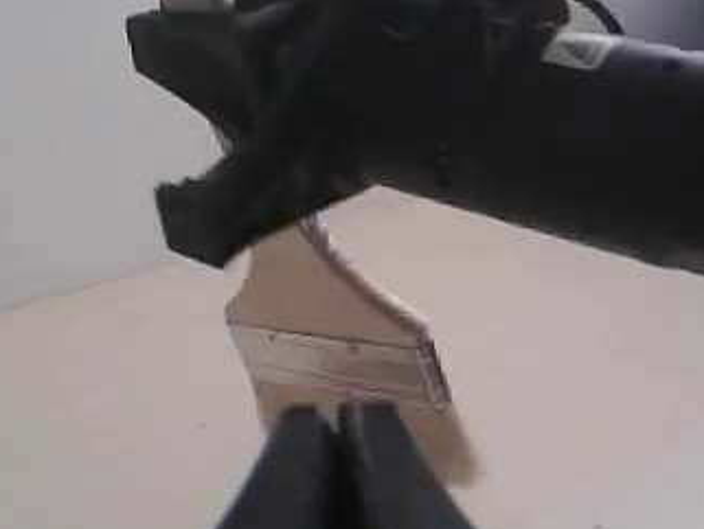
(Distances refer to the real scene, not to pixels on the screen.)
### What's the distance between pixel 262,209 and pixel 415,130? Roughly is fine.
5cm

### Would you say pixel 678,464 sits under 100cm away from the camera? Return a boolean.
True

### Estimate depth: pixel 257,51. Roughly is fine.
30cm

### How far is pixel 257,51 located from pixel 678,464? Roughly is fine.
38cm

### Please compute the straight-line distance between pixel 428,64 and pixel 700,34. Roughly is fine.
109cm

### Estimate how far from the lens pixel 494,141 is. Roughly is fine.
28cm

